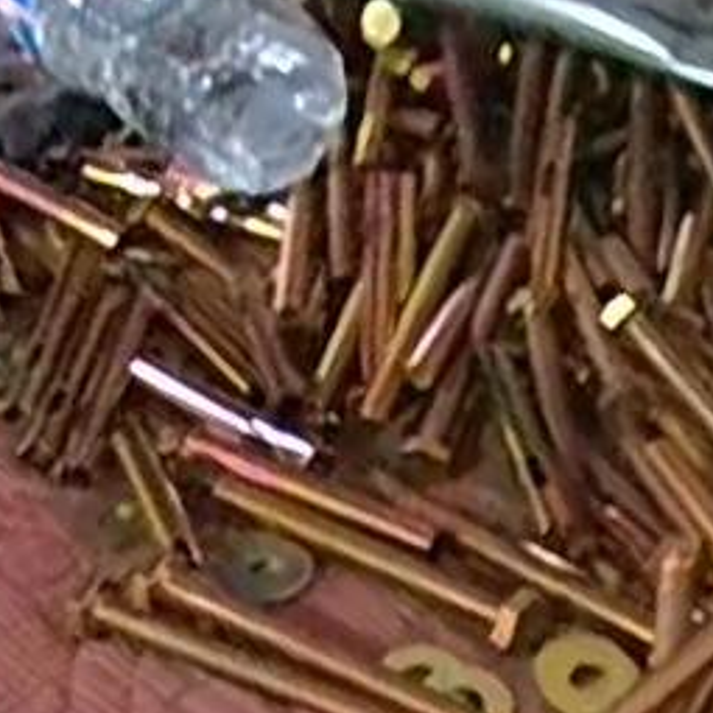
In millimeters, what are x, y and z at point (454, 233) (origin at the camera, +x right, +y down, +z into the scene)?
(31, -39, 525)

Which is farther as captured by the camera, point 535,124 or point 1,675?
point 535,124

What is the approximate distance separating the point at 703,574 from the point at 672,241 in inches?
6.46

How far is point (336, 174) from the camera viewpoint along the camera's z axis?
1.871ft

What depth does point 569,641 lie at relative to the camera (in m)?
0.404

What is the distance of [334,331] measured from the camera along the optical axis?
50.6cm

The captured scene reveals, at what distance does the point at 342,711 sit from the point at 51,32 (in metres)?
0.320

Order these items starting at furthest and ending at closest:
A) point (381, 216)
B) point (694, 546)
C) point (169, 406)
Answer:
point (381, 216), point (169, 406), point (694, 546)

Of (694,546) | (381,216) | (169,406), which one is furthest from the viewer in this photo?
(381,216)

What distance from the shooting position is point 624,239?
540 millimetres

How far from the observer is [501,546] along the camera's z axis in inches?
16.91

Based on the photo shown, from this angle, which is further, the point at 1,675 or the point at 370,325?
the point at 370,325

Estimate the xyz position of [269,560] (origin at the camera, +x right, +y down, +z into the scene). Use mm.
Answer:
(-23, 55, 435)

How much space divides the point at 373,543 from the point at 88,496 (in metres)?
0.085

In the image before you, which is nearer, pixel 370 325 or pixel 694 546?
pixel 694 546

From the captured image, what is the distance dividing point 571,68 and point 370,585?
23.2 centimetres

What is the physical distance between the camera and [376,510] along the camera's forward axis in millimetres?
460

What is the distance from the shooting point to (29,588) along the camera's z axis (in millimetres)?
438

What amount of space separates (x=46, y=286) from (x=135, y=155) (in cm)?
8.0

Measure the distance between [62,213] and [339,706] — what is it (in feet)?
0.806

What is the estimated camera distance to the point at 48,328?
52.5 centimetres

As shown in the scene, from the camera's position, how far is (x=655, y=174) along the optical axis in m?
0.568

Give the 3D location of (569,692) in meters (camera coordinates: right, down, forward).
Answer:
(0.053, 0.083, 0.397)
